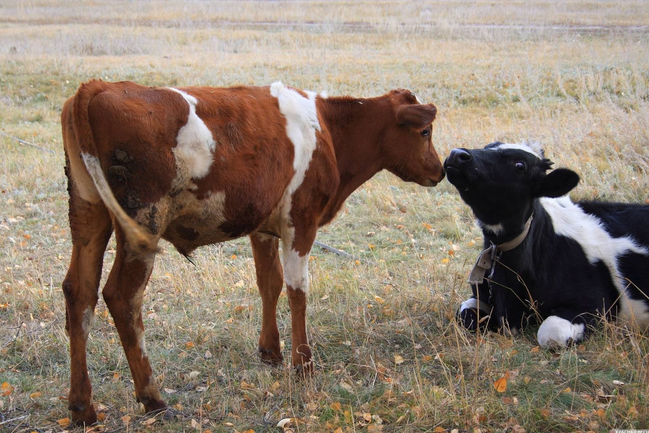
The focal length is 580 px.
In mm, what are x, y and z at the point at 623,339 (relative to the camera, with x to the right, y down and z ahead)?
(2131, 877, 4144)

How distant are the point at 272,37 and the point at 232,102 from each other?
79.1ft

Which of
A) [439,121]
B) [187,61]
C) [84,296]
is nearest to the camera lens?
[84,296]

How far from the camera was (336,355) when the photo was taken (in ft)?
14.7

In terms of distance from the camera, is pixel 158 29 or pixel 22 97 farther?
pixel 158 29

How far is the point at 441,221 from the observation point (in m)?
7.53

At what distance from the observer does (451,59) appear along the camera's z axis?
1947 centimetres

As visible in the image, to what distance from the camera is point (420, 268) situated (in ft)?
19.4

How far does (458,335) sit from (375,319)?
0.75 metres

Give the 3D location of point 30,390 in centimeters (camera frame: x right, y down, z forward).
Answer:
(-203, 120, 402)

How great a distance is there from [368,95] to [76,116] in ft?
37.1

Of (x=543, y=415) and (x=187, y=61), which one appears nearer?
(x=543, y=415)

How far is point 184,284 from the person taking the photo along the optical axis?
5.82 meters

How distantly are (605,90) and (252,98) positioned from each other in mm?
12516

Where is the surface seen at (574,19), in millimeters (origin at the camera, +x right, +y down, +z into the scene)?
(12787, -10069, 29731)

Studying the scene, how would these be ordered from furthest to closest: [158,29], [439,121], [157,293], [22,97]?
1. [158,29]
2. [22,97]
3. [439,121]
4. [157,293]

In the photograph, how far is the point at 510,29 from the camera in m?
26.3

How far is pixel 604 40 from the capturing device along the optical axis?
21928 mm

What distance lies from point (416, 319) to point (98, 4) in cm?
4913

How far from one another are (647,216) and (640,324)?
92 centimetres

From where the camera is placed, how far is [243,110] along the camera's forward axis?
3788mm

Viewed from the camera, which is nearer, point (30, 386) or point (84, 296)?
point (84, 296)

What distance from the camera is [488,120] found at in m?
12.3
